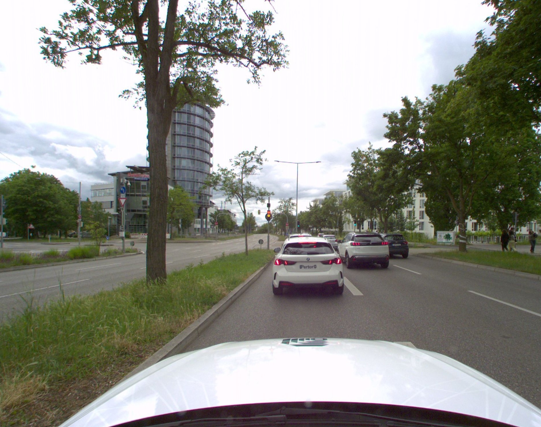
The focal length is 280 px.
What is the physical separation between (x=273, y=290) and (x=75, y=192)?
6547cm

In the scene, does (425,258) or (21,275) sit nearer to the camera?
(21,275)

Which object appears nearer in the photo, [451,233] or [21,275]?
[21,275]

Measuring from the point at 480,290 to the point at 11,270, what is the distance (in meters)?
19.2

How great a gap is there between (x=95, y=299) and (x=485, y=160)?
17.9 metres

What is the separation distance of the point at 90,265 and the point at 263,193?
1012 centimetres

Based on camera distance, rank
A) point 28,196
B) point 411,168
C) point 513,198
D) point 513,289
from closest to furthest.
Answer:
1. point 513,289
2. point 411,168
3. point 513,198
4. point 28,196

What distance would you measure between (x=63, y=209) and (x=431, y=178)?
198 feet

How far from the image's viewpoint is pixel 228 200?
1732cm

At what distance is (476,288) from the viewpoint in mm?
6758

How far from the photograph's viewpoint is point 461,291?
660 cm

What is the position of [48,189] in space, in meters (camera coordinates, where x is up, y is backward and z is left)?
(3.87, -54.31, 38.69)

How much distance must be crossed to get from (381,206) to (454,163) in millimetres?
15246

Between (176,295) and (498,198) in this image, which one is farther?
(498,198)

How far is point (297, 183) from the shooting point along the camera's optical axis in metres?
39.2

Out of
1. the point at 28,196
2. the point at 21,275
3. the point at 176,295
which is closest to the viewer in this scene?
the point at 176,295

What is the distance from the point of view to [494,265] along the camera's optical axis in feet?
33.1

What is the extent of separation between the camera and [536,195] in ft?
86.5

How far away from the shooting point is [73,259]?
1865 centimetres

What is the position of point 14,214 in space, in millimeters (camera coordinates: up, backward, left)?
(-355, -51508, 42033)

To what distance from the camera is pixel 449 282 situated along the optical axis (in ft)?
25.5

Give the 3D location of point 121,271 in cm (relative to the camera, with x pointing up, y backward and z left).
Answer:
(-252, -1262, 631)

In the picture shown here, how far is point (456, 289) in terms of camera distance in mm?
6723
